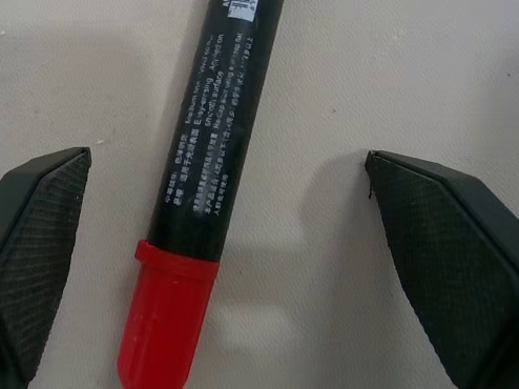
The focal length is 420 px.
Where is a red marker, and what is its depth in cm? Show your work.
Pixel: (182, 249)
Endpoints: (175, 130), (247, 148)
Span in the image = sqrt((247 - 175)^2 + (148 - 130)^2) = 74 px
Actual span: about 1.7 cm
Depth = focal length * actual span / span in the image = 420 * 1.7 / 74 = 9.6 cm
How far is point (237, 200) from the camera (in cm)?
10.3
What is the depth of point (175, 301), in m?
0.088
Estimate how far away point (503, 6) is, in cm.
10.6
